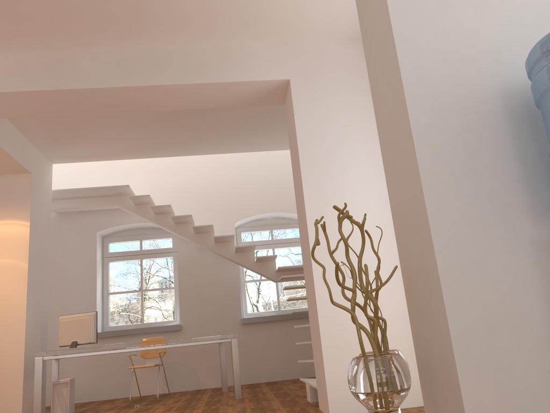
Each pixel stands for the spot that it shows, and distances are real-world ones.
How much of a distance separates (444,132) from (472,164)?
0.50 feet

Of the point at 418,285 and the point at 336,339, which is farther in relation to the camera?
the point at 336,339

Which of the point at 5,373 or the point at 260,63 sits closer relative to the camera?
the point at 260,63

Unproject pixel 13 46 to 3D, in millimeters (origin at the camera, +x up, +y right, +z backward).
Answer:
(1443, -2365, -4302)

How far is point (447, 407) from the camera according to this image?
1610 mm

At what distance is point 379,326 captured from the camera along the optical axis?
1.84 m

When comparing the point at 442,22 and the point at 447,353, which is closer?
the point at 447,353

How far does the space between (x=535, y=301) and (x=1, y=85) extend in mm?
4509

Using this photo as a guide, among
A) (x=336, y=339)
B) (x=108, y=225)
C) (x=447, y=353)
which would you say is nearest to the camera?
(x=447, y=353)

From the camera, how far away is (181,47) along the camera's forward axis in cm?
454

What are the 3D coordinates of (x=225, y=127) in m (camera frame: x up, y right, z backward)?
(1.05, -0.66, -6.34)

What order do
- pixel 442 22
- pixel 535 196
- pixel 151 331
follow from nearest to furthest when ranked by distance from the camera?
1. pixel 535 196
2. pixel 442 22
3. pixel 151 331

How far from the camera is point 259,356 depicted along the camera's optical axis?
7596 mm

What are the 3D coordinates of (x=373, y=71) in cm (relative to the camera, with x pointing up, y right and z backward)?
(60, 44, -213)

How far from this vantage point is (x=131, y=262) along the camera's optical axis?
391 inches

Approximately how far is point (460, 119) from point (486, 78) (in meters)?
0.22

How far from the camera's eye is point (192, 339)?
564 centimetres

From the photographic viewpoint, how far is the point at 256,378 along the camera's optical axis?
24.6ft

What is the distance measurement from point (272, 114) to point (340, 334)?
3173 millimetres

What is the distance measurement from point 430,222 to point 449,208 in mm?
91

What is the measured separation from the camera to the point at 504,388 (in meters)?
1.52

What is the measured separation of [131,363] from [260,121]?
4258mm

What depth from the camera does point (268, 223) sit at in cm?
857
